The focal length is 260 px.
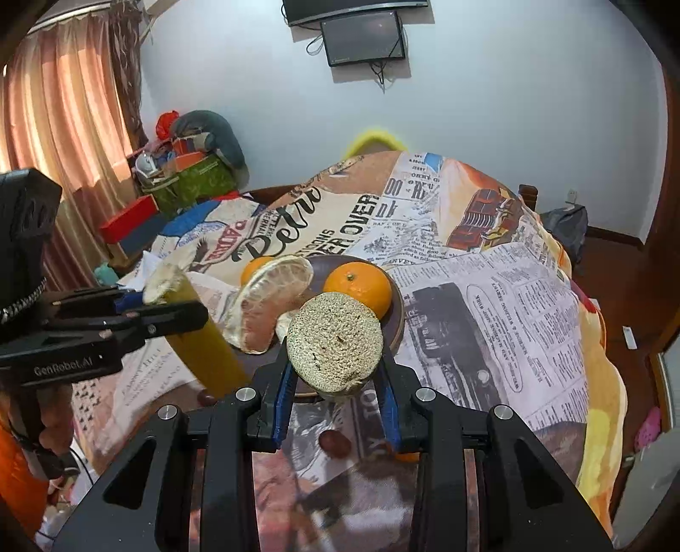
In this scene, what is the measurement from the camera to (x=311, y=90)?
118.3 centimetres

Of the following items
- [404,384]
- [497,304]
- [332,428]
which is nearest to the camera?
[404,384]

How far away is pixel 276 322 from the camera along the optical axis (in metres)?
0.262

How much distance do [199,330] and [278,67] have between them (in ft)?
5.243

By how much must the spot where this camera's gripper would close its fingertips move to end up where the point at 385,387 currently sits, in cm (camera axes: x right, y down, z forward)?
(1.8, 0.1, -4.3)

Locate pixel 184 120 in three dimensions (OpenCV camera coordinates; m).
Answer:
(-0.977, -1.062, 1.295)

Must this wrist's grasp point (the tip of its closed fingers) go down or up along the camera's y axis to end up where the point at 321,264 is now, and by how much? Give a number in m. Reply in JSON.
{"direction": "up", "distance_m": 0.058}

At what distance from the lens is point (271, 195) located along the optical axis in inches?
39.38

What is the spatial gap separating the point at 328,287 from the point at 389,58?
1.294 m

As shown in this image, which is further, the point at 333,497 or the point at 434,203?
the point at 434,203

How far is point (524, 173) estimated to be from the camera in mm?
1108

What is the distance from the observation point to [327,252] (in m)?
0.407

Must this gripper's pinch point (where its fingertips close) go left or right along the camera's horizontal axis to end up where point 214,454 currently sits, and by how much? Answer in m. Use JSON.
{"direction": "left", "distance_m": 0.031}

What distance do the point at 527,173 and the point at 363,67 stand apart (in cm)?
107.3

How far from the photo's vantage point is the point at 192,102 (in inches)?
53.18

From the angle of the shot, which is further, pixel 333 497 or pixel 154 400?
pixel 154 400

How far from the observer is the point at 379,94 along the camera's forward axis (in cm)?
111.2

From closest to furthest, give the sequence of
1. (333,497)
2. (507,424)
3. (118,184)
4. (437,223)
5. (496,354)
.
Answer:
(507,424)
(333,497)
(496,354)
(437,223)
(118,184)

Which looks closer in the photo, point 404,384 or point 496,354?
point 404,384

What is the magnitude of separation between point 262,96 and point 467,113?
1170mm

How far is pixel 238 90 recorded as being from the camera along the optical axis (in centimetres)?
125.5

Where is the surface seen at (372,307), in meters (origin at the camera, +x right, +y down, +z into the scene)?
(0.036, 0.023, 0.237)

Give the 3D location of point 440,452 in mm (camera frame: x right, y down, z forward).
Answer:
(27, 43, 52)

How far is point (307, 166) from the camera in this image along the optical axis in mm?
1520

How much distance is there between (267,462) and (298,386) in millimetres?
72

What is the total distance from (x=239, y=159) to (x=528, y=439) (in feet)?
5.993

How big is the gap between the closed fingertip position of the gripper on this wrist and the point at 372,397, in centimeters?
9.9
